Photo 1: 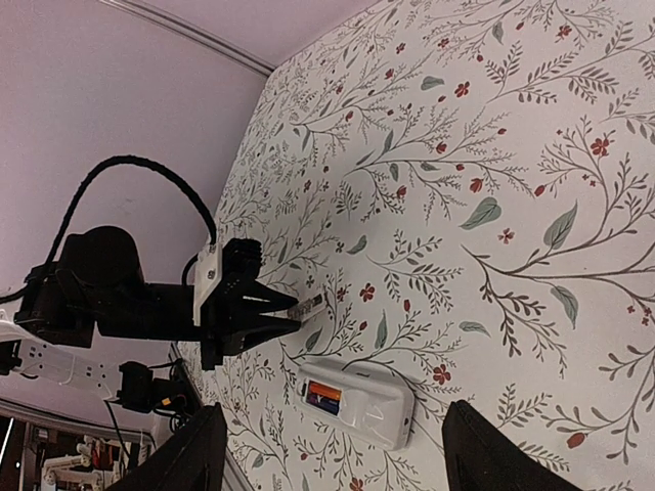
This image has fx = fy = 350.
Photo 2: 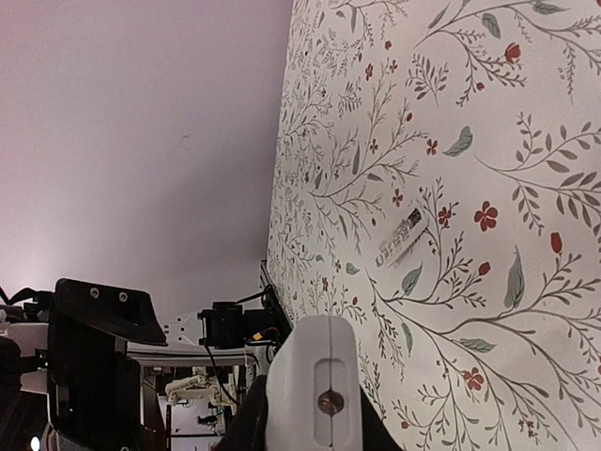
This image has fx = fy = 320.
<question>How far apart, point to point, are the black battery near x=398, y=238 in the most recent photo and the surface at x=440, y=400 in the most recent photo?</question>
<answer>Around 5.0 in</answer>
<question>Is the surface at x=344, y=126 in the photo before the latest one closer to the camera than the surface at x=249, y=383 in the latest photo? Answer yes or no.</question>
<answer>Yes</answer>
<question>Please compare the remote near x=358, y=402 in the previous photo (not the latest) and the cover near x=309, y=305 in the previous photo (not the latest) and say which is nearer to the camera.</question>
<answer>The remote</answer>
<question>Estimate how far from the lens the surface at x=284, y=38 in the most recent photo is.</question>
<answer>Around 25.9 in</answer>
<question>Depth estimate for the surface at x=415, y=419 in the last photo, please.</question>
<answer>Around 8.0 in</answer>
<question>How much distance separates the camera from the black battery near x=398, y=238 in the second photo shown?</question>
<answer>Around 9.6 in</answer>
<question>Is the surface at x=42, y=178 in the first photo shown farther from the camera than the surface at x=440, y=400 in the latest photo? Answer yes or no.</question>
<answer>Yes</answer>
